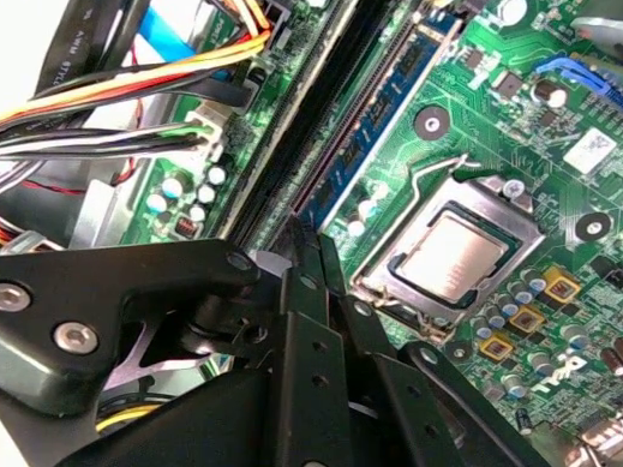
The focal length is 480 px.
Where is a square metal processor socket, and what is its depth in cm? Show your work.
Pixel: (455, 255)
Opposite edges: (427, 291), (479, 228)
Apparent size = sqrt((479 - 427)^2 + (291 - 228)^2) = 82 px
Actual size ≈ 3.2 cm
Distance from the camera = focal length * actual size / apparent size = 480 * 3.2 / 82 = 18.7 cm
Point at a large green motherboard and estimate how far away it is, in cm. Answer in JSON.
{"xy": [479, 125], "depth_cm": 16.2}
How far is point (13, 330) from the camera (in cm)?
7.1
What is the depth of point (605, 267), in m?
0.184
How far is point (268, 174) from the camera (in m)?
0.177
